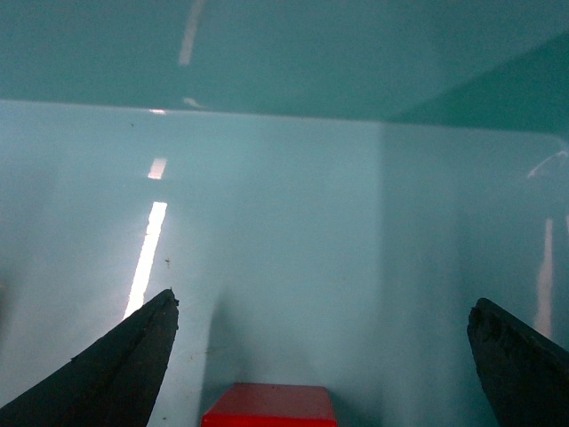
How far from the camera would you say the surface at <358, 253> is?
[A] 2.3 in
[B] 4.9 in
B
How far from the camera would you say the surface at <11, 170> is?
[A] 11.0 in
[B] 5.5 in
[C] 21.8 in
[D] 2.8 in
B
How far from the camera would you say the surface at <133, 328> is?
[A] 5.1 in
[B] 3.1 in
B
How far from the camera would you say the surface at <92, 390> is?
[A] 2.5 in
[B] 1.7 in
A
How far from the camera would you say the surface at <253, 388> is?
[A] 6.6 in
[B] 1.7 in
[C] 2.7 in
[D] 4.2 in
D
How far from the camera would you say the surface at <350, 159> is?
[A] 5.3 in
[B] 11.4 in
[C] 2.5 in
A
